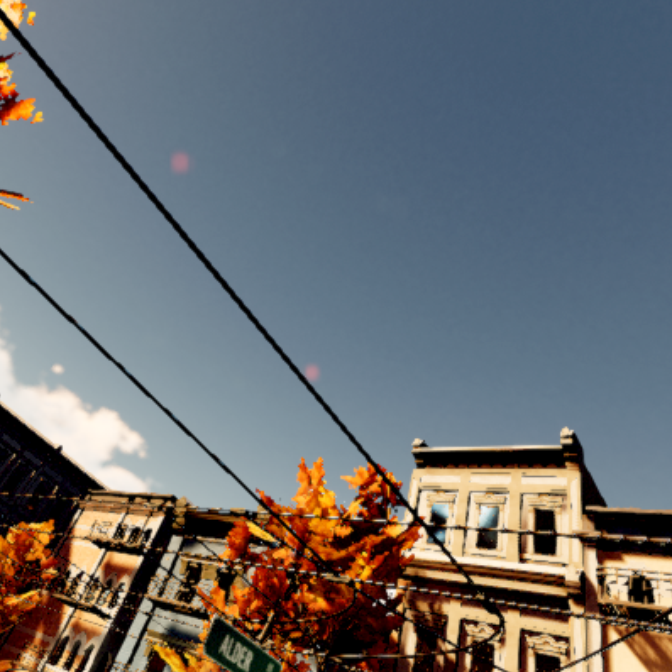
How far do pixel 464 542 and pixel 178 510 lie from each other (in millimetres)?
12433

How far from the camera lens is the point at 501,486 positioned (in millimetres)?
18748

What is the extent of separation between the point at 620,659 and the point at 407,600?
5.59 metres

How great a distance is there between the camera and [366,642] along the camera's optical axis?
51.1 feet

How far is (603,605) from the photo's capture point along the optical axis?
48.0 feet

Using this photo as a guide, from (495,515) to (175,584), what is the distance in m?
13.0

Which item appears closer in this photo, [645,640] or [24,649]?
[645,640]

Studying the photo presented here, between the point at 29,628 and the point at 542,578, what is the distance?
75.0ft

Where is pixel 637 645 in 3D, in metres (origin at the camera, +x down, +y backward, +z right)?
(7.13, -14.81, 6.83)

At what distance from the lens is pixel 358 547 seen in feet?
49.3

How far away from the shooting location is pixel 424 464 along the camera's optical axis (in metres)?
20.8

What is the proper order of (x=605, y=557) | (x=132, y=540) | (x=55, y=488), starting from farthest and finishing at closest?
(x=55, y=488) → (x=132, y=540) → (x=605, y=557)

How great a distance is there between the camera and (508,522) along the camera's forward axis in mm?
17882

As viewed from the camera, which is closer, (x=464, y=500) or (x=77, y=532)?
(x=464, y=500)

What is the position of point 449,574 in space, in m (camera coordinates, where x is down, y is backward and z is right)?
(6.93, -17.58, 3.11)

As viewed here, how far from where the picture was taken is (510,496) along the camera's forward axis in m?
18.4

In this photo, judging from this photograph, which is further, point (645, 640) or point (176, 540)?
point (176, 540)

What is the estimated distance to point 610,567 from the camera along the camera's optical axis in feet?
48.6

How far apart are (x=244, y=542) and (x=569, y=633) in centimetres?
855

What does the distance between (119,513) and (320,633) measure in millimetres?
16127

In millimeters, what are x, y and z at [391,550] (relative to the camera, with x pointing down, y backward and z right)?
(5679, -15683, 1302)

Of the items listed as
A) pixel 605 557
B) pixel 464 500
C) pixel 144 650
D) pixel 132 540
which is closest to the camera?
pixel 605 557

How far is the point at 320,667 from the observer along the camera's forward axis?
14.2m
